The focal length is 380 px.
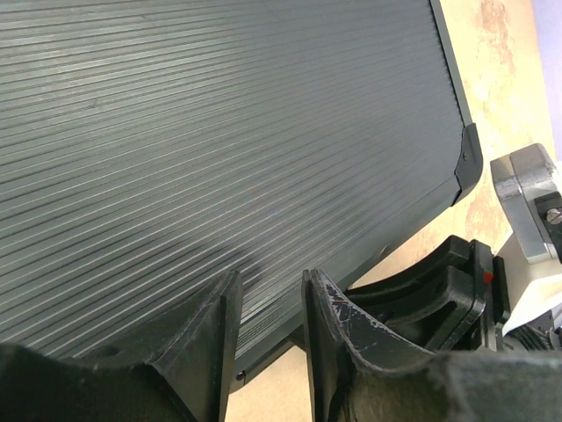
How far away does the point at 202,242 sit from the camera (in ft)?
0.480

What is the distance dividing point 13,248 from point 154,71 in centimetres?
7.6

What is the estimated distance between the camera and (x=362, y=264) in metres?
0.196

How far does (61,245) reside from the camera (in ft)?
0.390

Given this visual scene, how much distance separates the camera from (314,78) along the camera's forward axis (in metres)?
0.186

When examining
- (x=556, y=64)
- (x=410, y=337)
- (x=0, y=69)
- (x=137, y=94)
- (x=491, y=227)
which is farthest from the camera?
(x=556, y=64)

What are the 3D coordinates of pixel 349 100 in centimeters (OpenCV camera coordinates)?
(3.6, -5.8, 19.9)

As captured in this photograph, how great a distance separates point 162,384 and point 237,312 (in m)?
0.079

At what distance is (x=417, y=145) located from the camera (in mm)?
231

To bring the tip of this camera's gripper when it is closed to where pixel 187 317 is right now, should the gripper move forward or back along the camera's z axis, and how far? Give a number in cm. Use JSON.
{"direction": "back", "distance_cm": 5.4}

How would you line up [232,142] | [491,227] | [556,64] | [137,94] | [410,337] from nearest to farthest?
[137,94] < [232,142] < [410,337] < [491,227] < [556,64]

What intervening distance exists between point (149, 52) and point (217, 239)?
7.4 cm

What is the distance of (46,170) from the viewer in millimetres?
118

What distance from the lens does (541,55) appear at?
0.628 m

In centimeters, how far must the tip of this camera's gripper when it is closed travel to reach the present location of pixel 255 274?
1.2

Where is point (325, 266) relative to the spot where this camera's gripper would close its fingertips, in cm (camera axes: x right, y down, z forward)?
(2.5, 0.0, 3.3)

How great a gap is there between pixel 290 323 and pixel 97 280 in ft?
0.271

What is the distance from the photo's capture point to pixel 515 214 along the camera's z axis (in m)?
0.149

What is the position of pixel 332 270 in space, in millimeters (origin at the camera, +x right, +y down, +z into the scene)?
(25, 29, 183)

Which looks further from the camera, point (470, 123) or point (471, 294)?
point (470, 123)

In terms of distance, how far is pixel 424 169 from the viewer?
9.20 inches

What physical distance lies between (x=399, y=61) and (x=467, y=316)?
152 mm

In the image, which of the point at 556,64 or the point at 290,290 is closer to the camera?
the point at 290,290

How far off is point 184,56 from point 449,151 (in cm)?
18.4

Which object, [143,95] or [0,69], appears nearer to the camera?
[0,69]

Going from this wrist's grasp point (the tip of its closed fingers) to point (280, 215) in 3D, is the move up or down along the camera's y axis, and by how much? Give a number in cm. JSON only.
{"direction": "up", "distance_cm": 2.4}

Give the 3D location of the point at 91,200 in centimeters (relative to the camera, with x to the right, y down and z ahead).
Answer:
(-6.2, -0.4, 12.5)
